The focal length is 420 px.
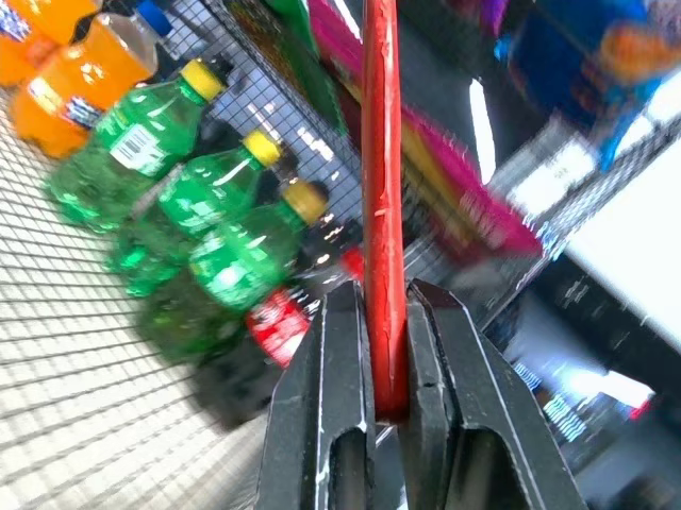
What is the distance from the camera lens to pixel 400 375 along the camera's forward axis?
0.07 metres

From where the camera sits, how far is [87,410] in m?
0.22

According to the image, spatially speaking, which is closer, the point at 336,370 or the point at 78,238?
the point at 336,370

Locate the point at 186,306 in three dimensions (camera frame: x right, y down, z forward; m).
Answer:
(-0.105, 0.037, 0.300)

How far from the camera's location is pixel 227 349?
12.13 inches

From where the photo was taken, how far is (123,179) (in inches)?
12.68

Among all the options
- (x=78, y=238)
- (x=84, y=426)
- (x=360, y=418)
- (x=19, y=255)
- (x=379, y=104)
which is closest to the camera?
(x=360, y=418)

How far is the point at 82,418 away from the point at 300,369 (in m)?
0.20

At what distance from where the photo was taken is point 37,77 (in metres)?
0.35

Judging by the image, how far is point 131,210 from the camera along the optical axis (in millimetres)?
341

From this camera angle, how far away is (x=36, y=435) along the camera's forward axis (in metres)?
0.19

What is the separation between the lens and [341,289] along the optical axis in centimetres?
8.7

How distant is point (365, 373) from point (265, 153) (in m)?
0.28

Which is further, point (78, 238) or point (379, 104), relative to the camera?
point (78, 238)

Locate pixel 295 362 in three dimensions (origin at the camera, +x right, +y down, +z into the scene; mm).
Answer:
(-6, 18, 71)

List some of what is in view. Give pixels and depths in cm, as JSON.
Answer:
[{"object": "opener", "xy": [381, 190], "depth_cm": 7.9}]

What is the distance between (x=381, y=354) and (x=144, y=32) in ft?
1.34

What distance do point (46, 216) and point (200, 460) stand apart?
0.720 feet
